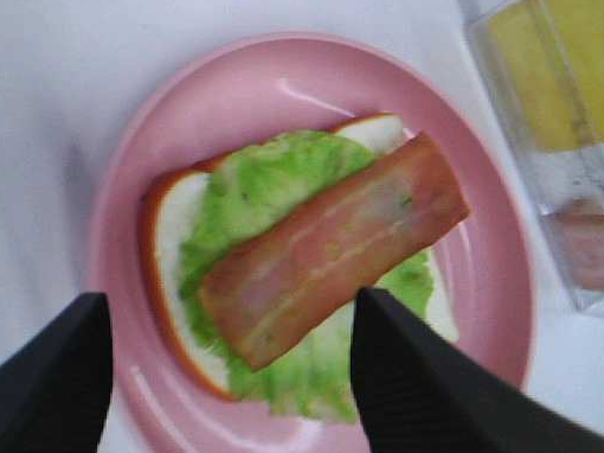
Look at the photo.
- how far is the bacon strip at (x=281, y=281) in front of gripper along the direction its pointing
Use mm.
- About 95 mm
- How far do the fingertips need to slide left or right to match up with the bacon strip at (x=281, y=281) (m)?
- Right by 0.021 m
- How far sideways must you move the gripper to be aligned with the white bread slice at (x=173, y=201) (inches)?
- Left by 0.8 in
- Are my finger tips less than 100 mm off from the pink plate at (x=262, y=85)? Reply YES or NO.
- NO
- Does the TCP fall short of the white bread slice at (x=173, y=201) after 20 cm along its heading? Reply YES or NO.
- NO
